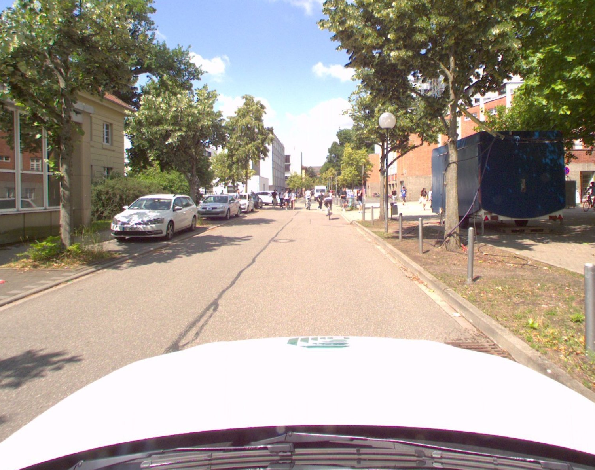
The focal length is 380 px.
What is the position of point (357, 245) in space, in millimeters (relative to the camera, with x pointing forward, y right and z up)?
(11116, 1751, -260)

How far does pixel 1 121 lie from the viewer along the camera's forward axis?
14448 mm

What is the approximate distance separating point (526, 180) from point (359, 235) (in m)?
5.43

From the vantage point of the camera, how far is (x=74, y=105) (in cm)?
861

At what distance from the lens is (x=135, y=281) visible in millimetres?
7103

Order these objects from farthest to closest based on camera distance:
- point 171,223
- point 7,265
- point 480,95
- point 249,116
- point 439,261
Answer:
point 249,116
point 171,223
point 480,95
point 7,265
point 439,261

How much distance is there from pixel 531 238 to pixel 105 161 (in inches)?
1036

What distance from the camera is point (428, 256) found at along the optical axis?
320 inches

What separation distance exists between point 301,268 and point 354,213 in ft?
66.5

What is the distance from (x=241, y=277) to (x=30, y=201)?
1152 cm

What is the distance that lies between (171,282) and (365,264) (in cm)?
385

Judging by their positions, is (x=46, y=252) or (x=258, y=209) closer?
(x=46, y=252)

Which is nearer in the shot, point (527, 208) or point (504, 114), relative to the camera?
point (527, 208)

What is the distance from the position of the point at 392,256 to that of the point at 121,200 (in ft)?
50.9

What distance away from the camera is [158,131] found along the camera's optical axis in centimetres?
1618

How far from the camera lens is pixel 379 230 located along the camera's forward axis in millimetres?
13448

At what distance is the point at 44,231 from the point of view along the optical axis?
13.0 m

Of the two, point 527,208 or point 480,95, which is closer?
point 480,95

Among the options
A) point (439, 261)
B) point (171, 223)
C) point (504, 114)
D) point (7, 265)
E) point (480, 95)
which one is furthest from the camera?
point (504, 114)

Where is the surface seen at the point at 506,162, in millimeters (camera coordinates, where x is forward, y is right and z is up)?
(10785, 6116, 2081)

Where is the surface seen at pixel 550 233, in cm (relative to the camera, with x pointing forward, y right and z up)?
(1069, 722, 5)

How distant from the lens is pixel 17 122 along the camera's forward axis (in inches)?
463

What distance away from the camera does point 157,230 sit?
40.0 feet
